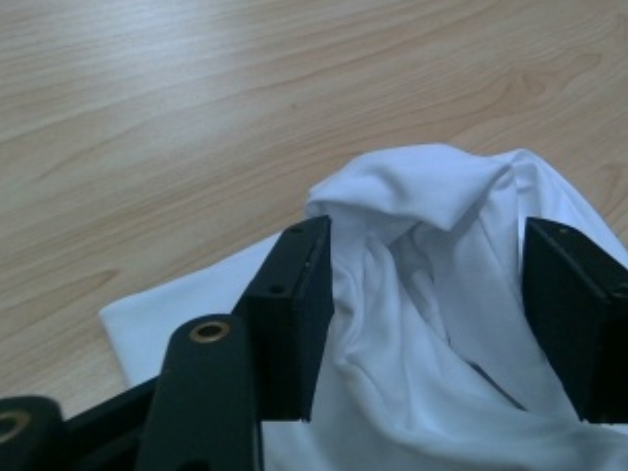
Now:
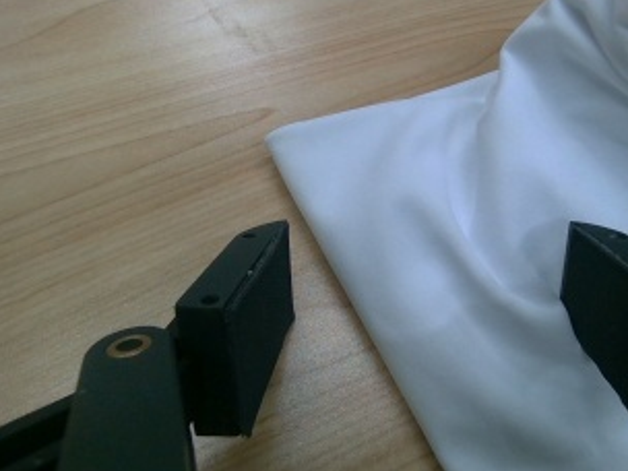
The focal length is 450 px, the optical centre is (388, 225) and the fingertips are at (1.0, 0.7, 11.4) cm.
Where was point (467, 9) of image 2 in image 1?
[316, 134]
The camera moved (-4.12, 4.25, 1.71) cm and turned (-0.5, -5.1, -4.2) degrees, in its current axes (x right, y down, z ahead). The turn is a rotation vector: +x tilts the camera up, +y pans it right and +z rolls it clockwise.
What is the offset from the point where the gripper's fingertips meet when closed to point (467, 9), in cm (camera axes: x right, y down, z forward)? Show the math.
Match in image 1: (316, 134)
Lens distortion: small
Corrected for the turn = (316, 134) rotated by (0.5, 5.1, 4.2) degrees = (363, 127)
Shift in y = 127 - 9 = 118 px
Pixels from centre = 127 - 225 = -98 px
Depth = (focal length × move down - pixels from centre × move ahead) / shift = (450 × 4.25 - (-98) × 1.71) / 118 = (1912.5 - (-167.58)) / 118 = 2080.08 / 118 = 17.6 cm
Right of the camera = (x - centre x) × depth / focal length = (467 - 388) × 17.6 / 450 = 3.1 cm
Down from the camera = (y - centre y) × depth / focal length = (9 - 225) × 17.6 / 450 = -8.4 cm
From the fingertips = (right, down, depth) - fingertips = (3.1, -8.4, 17.6) - (1.0, 0.7, 11.4) = (2.1, -9.1, 6.2) cm
Would closing now pinch that exact spot? no
